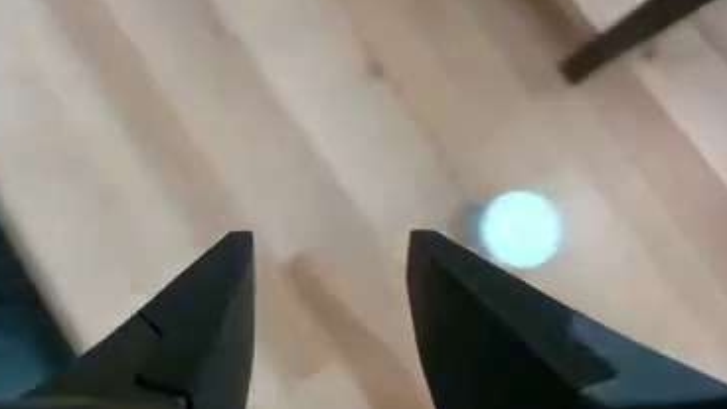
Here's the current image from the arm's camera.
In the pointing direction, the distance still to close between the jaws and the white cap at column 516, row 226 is 4.1 inches.
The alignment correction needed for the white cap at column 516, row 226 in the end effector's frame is 2.8 inches to the right and 1.8 inches down.
